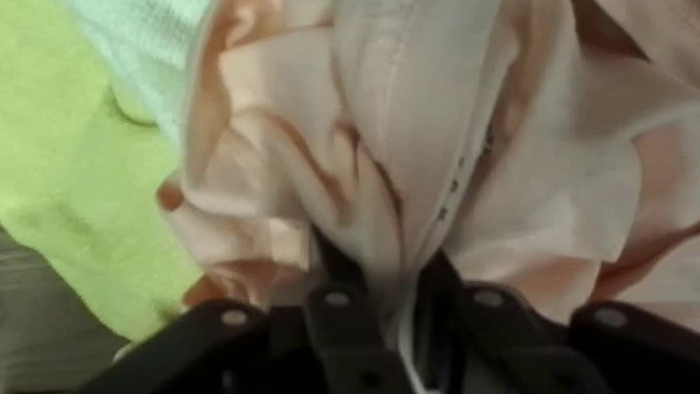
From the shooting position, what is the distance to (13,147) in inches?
11.15

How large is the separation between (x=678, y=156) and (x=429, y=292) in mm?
79

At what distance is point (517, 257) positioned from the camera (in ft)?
0.55

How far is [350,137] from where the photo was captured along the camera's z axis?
156mm

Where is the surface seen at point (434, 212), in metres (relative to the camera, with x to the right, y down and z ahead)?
(0.016, 0.003, 0.149)

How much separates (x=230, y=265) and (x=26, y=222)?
0.526 feet

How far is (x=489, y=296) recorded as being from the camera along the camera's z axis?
13.5cm

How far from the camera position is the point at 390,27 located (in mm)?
152

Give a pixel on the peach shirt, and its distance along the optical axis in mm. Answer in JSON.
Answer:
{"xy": [435, 26], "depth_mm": 152}

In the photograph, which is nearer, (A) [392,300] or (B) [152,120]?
(A) [392,300]

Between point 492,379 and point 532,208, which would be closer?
point 492,379

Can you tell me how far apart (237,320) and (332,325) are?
0.051 ft

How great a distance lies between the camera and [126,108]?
0.794ft

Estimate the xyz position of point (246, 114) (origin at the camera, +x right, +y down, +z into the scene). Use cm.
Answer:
(-2.3, -1.9, 16.1)

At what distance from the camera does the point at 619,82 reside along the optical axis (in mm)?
179

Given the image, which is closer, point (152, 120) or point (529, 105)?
point (529, 105)

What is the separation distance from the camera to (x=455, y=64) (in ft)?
0.49

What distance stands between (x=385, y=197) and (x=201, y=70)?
0.169 feet
